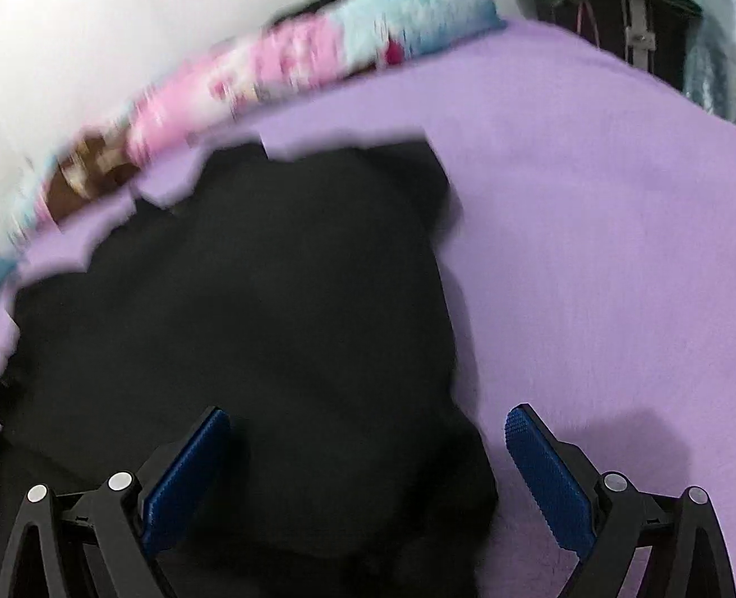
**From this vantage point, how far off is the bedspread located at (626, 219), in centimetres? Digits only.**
14.7

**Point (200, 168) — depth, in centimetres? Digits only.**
33.1

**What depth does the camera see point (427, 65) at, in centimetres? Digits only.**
50.2

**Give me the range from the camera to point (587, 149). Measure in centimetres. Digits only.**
19.8

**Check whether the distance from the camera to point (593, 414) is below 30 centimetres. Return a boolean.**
true

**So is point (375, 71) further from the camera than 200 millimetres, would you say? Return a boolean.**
true

